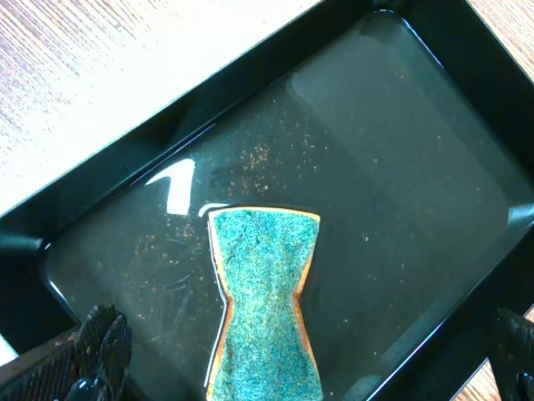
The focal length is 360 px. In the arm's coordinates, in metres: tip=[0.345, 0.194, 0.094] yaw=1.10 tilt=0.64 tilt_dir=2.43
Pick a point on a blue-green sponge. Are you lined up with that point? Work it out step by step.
Blue-green sponge: at (264, 295)
Spot straight below the gripper: (279, 302)
Gap right in the image ≈ -0.007 m
Gap up in the image ≈ 0.003 m
Image right, in the arm's axes = (cos(yaw), sin(yaw)) = (cos(1.10), sin(1.10)) = (0.454, 0.891)
Image up, in the arm's axes = (-sin(yaw), cos(yaw)) = (-0.891, 0.454)
Move = gap right × image right + gap up × image up = -0.007 × (0.454, 0.891) + 0.003 × (-0.891, 0.454) = (-0.006, -0.005) m
Goal = tip + move = (0.345, 0.194) + (-0.006, -0.005) = (0.339, 0.189) m
Length of the move = √((-0.006)² + (-0.005)²) = 0.008 m
Lined up (within 0.02 m)? 0.008 < 0.02, so yes
